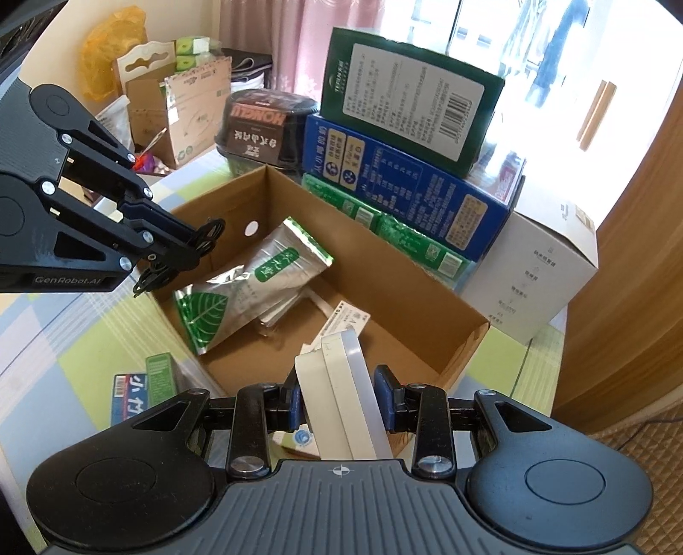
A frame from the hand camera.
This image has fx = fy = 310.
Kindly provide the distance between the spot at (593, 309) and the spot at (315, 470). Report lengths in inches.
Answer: 26.3 in
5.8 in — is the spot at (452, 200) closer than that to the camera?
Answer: no
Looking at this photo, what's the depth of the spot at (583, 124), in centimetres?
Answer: 55.8 cm
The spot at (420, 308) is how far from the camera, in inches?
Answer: 13.3 in
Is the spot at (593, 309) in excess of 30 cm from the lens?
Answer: yes
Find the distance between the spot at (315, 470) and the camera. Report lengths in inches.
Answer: 2.2 in
